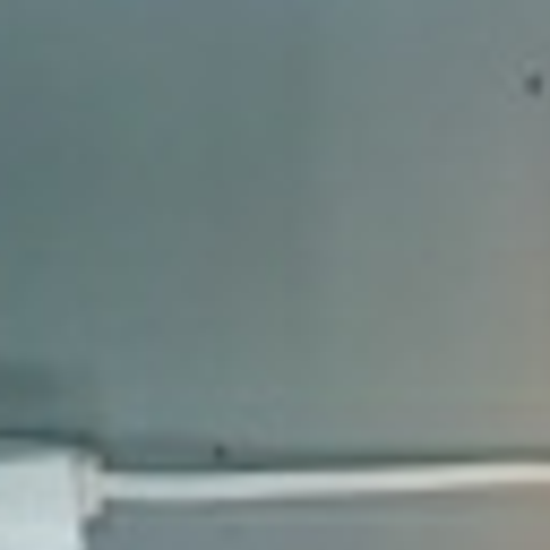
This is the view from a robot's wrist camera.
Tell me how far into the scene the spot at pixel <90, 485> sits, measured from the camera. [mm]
331mm from the camera.
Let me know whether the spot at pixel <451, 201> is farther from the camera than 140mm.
yes
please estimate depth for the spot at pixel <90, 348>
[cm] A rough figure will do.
I'd estimate 33cm.
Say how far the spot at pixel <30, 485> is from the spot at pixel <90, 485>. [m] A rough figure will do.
It's about 0.02m.
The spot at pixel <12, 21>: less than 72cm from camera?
yes
